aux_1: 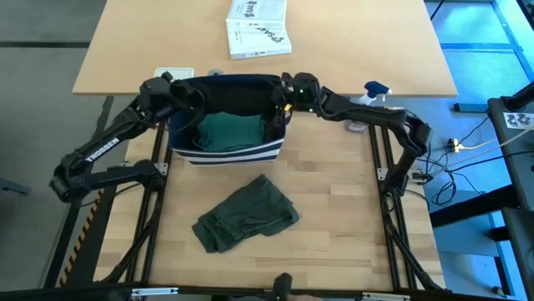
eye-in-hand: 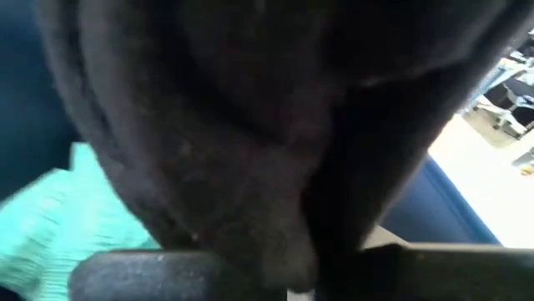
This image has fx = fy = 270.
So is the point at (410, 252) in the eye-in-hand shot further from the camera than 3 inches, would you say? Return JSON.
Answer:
{"estimate": false}
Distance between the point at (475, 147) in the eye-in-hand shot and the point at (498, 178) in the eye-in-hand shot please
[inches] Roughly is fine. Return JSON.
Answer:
{"estimate_in": 5}
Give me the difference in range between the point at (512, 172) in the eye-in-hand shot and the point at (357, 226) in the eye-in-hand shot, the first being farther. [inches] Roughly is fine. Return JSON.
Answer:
{"estimate_in": 27}
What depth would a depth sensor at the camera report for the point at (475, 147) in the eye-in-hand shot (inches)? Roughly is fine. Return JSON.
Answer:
{"estimate_in": 32}
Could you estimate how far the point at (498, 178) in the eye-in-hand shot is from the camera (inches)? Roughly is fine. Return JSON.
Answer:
{"estimate_in": 28}
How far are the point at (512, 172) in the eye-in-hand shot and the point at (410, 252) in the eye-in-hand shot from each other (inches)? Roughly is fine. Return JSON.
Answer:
{"estimate_in": 39}
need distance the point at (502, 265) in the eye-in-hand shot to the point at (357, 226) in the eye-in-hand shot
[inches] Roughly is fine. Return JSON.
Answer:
{"estimate_in": 1}
